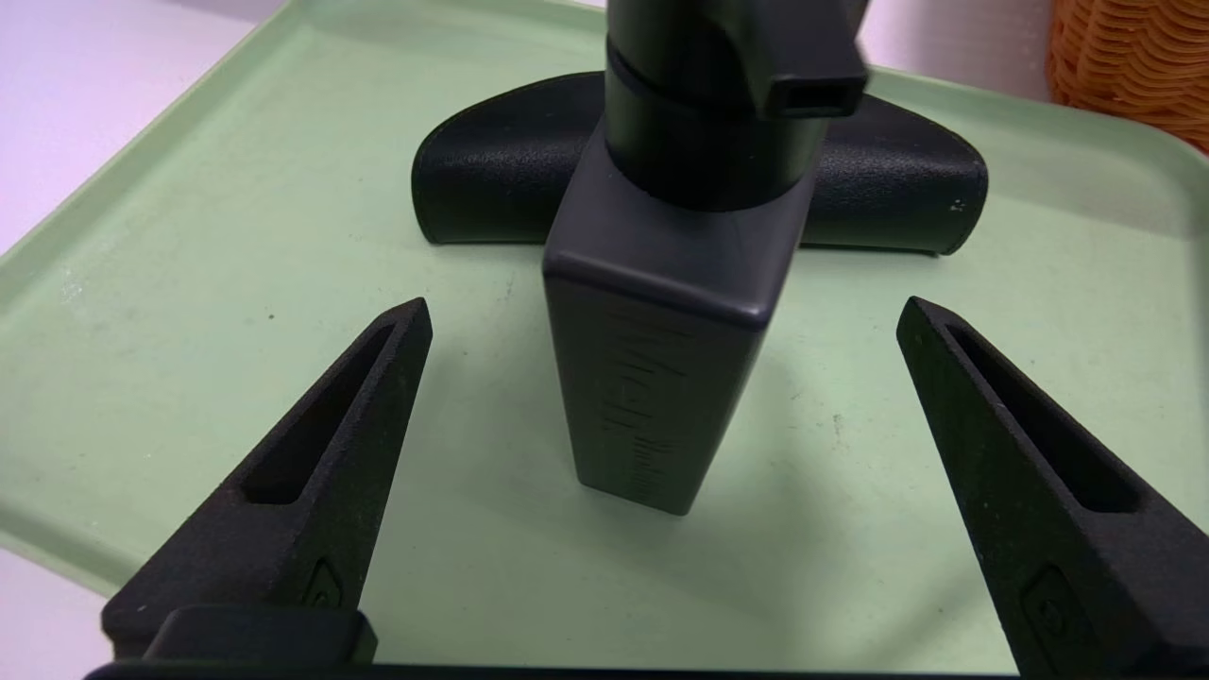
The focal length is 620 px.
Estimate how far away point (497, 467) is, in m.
0.175
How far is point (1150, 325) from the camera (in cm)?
19.6
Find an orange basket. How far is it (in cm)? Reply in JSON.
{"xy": [1127, 64], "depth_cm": 21.1}
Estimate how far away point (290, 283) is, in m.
0.209
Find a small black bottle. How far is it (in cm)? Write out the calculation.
Location: (690, 171)
Edge pixels: (561, 206), (788, 264)
Apparent size = sqrt((788 - 561)^2 + (264 - 206)^2) = 234 px
Physical size ≈ 3.3 cm
Distance from the camera = focal length * physical size / apparent size = 620 * 3.3 / 234 = 8.7 cm
